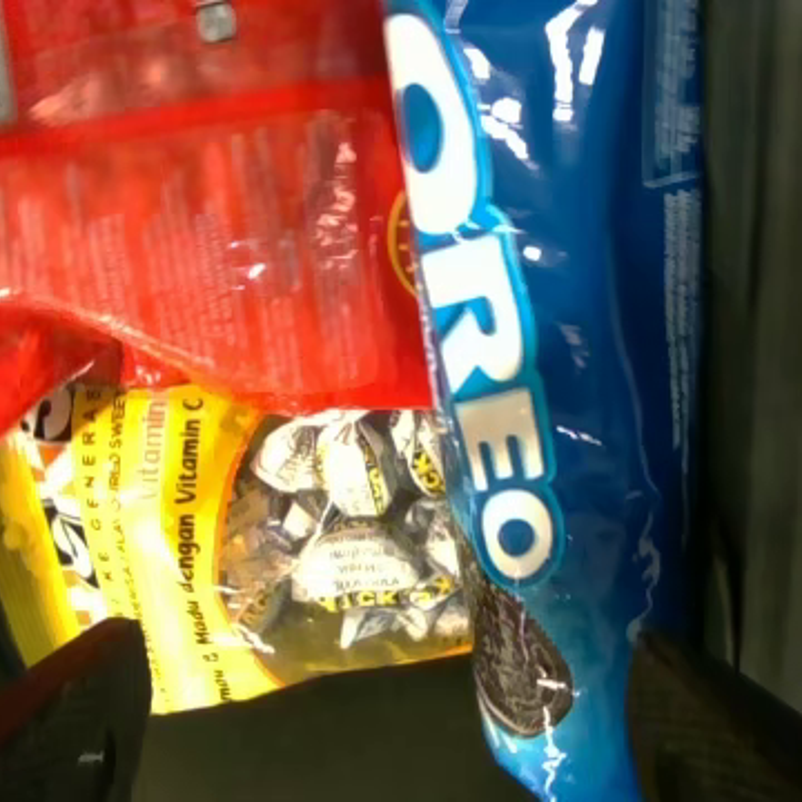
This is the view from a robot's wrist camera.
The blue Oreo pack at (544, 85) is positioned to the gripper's right.
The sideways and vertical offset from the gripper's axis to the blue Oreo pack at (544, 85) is 0.9 in right and 2.7 in up.
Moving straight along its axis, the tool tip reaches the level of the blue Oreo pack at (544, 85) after 1.1 in.
